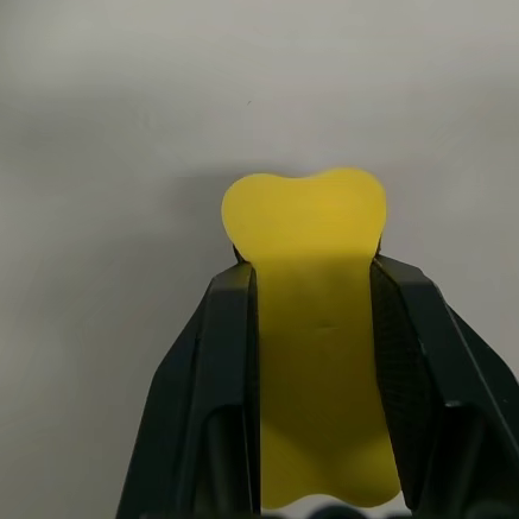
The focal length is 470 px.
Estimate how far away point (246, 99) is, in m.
0.153
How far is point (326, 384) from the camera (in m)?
0.087
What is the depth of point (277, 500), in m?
0.083
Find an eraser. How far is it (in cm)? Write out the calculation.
Location: (309, 222)
Endpoints: (302, 177), (317, 493)
Size in the image = sqrt((317 - 302)^2 + (493 - 177)^2) = 316 px
Actual size ≈ 6.0 cm
Depth = focal length * actual size / size in the image = 470 * 6.0 / 316 = 8.9 cm
